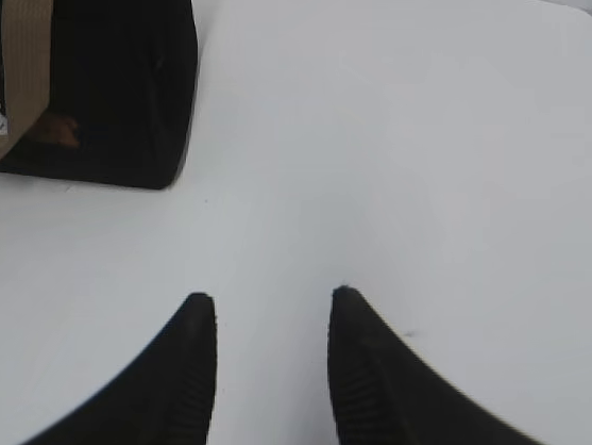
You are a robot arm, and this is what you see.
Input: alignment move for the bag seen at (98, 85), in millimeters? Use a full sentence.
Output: For a straight-on approach to the bag seen at (98, 85), shift the end effector 111 mm to the left and 14 mm up.
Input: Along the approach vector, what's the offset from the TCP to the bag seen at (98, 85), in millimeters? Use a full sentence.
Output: Moving straight along its axis, the tool tip reaches the level of the bag seen at (98, 85) after 252 mm.
